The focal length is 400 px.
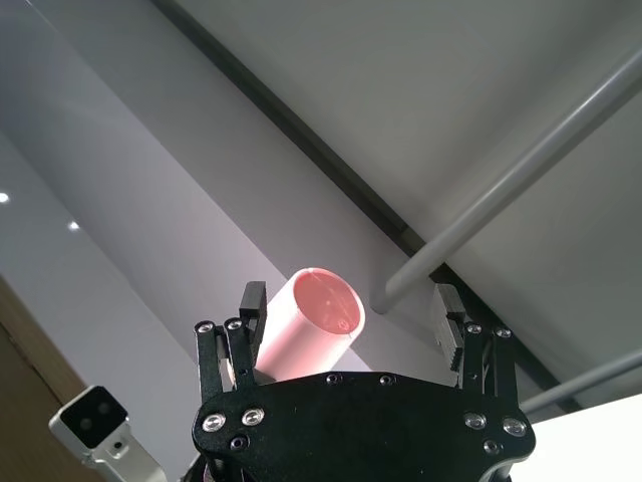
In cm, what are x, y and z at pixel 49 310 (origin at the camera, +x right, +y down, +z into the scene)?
(-74.4, 17.8, 106.4)

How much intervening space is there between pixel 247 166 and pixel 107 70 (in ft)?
1.243

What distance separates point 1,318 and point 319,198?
0.901 meters

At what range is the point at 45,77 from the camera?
0.996m

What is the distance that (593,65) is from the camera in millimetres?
688

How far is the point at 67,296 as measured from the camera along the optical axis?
108.2cm

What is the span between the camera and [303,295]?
237mm

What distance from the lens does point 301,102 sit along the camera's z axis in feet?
3.384

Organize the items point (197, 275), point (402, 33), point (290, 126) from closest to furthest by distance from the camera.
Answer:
point (402, 33) → point (197, 275) → point (290, 126)

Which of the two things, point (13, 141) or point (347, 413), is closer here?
point (347, 413)

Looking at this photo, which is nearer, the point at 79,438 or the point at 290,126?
the point at 79,438

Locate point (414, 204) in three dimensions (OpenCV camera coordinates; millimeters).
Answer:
(223, -100, 969)

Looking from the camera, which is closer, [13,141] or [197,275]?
[197,275]

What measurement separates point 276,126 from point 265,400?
1.072m

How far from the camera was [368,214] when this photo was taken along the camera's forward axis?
3.549 feet

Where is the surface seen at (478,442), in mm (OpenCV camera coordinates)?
(40, 51, 102)

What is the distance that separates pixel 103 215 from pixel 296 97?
62.5cm

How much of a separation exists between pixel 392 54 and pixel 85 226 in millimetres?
992

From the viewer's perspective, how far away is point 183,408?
1013 mm

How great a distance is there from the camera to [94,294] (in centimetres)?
110.4

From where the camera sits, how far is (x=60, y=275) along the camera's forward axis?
3.663 feet

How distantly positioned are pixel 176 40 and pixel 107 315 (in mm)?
797

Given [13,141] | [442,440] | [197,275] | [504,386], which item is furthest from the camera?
[13,141]
